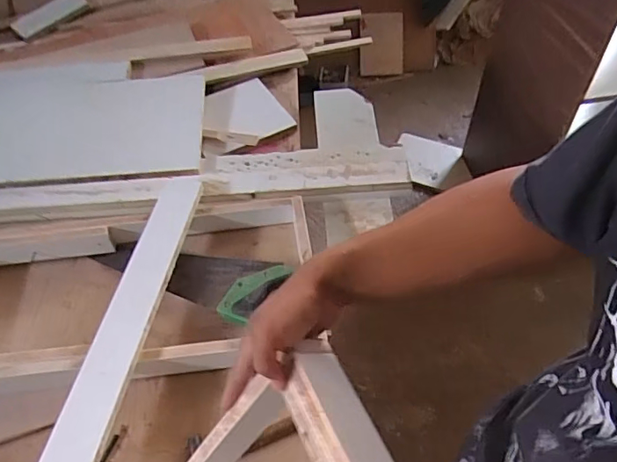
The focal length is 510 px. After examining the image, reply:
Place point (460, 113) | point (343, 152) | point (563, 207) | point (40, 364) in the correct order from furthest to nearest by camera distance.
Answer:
point (460, 113) > point (343, 152) > point (40, 364) > point (563, 207)

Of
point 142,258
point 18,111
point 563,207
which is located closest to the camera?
point 563,207

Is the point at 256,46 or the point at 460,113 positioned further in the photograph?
the point at 460,113

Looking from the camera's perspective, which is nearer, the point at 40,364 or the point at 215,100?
the point at 40,364

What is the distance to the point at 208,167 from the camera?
3.122 feet

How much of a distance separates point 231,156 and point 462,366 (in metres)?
0.904

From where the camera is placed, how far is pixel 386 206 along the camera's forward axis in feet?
2.982

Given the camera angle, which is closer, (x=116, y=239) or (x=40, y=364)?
(x=40, y=364)

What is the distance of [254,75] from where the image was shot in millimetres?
1126

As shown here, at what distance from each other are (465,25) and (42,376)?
2.038 m

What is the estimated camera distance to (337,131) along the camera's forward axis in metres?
1.013

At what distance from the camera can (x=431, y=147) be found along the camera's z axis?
196.7 cm

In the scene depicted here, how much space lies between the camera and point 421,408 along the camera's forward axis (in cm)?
143.3

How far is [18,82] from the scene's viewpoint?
1.044 metres

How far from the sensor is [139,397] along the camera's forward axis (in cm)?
70.1

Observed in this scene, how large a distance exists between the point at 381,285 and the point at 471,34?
199.1cm

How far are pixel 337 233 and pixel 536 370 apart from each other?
87.3 cm

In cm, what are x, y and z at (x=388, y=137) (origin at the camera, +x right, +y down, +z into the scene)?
(30.2, -35.4, 199.3)

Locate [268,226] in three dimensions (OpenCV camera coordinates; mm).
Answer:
(-70, -8, 886)

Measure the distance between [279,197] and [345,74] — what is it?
1.497 meters

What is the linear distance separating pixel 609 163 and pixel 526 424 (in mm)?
234

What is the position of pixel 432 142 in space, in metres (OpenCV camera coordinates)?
(0.466, -0.332, 1.993)

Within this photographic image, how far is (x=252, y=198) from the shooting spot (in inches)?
35.15
